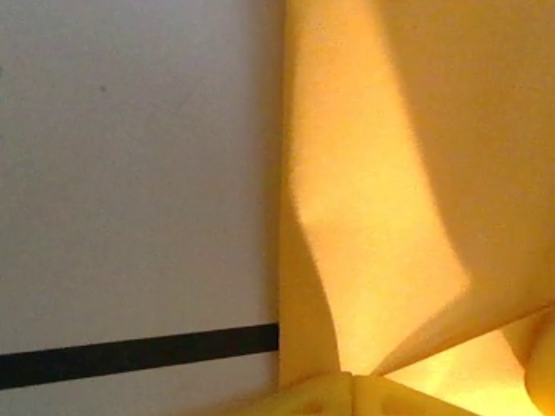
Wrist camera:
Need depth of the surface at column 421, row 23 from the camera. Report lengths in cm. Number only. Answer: 8.7
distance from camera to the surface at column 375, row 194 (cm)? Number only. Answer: 8.9
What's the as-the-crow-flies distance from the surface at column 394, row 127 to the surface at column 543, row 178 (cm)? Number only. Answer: 3.6
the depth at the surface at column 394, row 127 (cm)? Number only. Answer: 8.8
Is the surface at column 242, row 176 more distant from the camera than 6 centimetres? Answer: Yes.
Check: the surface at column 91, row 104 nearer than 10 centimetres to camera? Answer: Yes.
